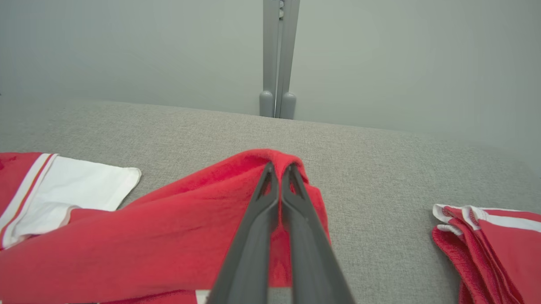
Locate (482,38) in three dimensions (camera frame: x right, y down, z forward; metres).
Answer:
(0.468, -0.250, 0.455)

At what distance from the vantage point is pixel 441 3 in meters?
0.422

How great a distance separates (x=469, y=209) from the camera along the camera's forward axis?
0.676ft

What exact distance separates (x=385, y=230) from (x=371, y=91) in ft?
1.516

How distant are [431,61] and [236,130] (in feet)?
1.651

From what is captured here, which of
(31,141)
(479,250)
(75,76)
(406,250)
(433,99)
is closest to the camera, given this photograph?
(479,250)

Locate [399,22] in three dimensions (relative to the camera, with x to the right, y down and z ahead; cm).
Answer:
(27.8, -27.9, 45.9)

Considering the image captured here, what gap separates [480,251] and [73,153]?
0.460 metres

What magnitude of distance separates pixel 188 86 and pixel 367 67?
0.490 metres

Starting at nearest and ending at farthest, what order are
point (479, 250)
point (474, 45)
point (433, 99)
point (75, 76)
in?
point (479, 250) < point (474, 45) < point (433, 99) < point (75, 76)

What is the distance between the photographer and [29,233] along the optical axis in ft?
0.634

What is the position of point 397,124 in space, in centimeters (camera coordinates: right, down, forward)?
(38.5, -8.2, 65.9)

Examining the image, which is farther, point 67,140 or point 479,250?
point 67,140

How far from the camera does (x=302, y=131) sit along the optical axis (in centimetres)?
34.7

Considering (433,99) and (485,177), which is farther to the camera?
(433,99)

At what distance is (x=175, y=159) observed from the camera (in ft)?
0.926

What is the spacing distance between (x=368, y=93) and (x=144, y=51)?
61.3 centimetres

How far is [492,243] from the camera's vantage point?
0.179 m

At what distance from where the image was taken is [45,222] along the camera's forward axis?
0.202 metres

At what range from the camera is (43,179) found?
0.243 meters

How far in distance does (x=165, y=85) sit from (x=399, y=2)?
62.2cm

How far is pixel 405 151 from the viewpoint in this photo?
32.5 cm

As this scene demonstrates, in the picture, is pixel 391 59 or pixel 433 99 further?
pixel 433 99
